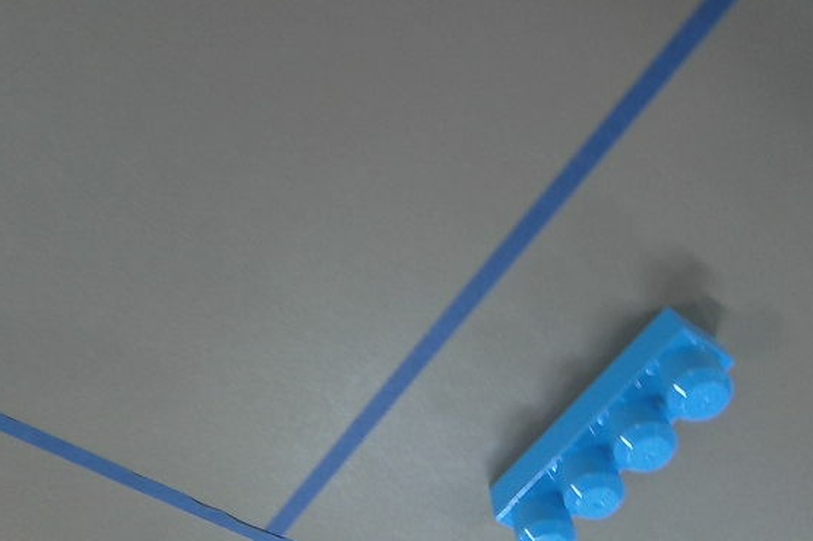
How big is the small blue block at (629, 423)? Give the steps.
Physical size ≈ 12.2 cm
Edges: (516, 536), (713, 340)
Size in the image = sqrt((713 - 516)^2 + (536 - 340)^2) = 278 px
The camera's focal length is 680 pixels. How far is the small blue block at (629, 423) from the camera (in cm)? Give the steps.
Depth = focal length * physical size / size in the image = 680 * 12.2 / 278 = 29.8 cm
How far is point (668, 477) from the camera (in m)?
0.341
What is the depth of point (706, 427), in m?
0.328
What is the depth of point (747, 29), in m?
0.247
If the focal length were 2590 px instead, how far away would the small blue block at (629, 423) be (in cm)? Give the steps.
Depth = focal length * physical size / size in the image = 2590 * 12.2 / 278 = 113.7 cm
